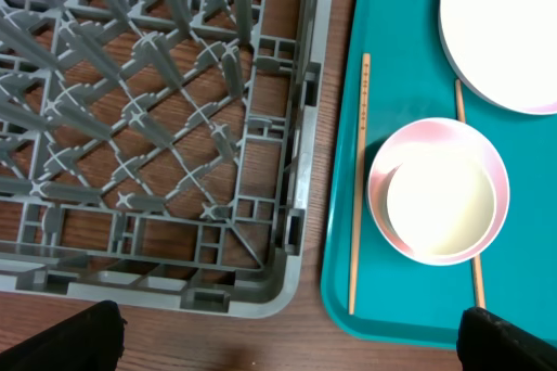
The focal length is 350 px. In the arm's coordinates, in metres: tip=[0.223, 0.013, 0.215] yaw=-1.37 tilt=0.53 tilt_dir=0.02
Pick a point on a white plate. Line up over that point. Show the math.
White plate: at (525, 49)
Going straight down, the gripper lands at: (265, 250)
Error right in the image ≈ 0.251 m
Error up in the image ≈ 0.197 m
Image right, in the arm's axes = (cos(yaw), sin(yaw)) = (cos(-1.37), sin(-1.37)) = (0.199, -0.980)
Image up, in the arm's axes = (-sin(yaw), cos(yaw)) = (0.980, 0.199)
Move = error right × image right + error up × image up = 0.251 × (0.199, -0.980) + 0.197 × (0.980, 0.199) = (0.243, -0.207) m
New position = tip + move = (0.223, 0.013) + (0.243, -0.207) = (0.466, -0.194) m
Distance to move = √(0.243² + (-0.207)²) = 0.319 m
Lined up before the move (within 0.02 m)? 0.319 ≥ 0.02, so no
